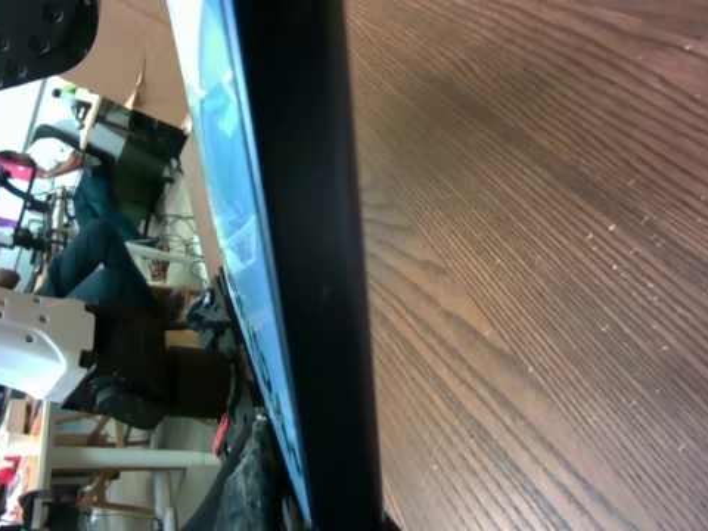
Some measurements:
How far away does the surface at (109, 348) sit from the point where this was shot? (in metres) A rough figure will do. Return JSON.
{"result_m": 0.3}
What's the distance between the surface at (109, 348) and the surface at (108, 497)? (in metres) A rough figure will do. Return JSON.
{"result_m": 3.0}
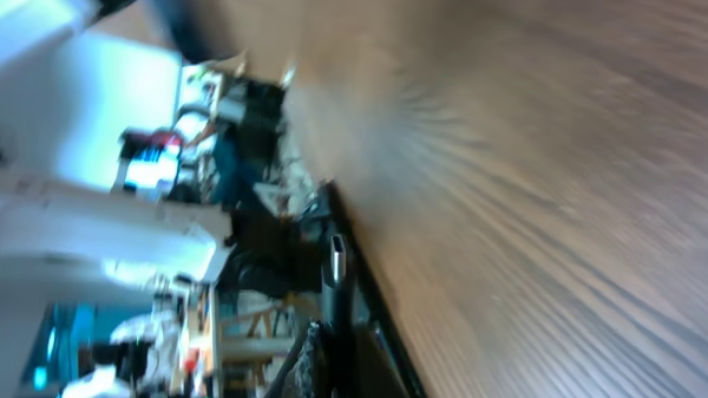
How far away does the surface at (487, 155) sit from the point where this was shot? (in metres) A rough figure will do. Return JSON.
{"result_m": 0.3}
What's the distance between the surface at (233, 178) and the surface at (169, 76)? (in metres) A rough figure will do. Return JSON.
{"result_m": 2.0}
